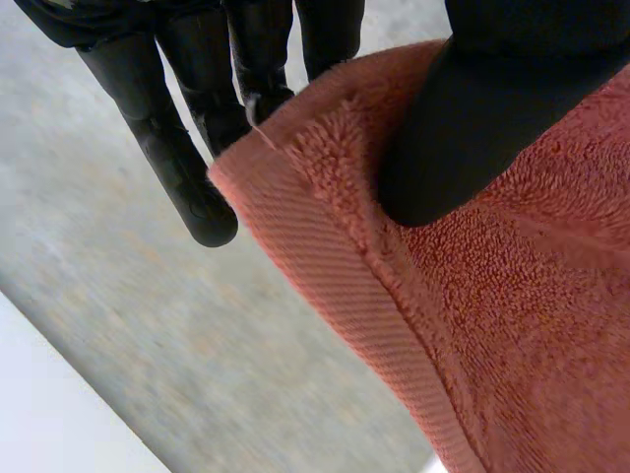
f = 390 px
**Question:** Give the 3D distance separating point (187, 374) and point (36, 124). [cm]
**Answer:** 55.9 centimetres.

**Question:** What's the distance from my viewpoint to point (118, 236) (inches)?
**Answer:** 27.5 inches.

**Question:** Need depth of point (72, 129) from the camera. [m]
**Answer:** 0.736 metres.

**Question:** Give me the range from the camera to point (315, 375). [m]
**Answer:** 0.657 metres.

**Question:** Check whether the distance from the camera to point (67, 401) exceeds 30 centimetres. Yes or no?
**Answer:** Yes.

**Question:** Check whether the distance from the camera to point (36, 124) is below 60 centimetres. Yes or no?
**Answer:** No.

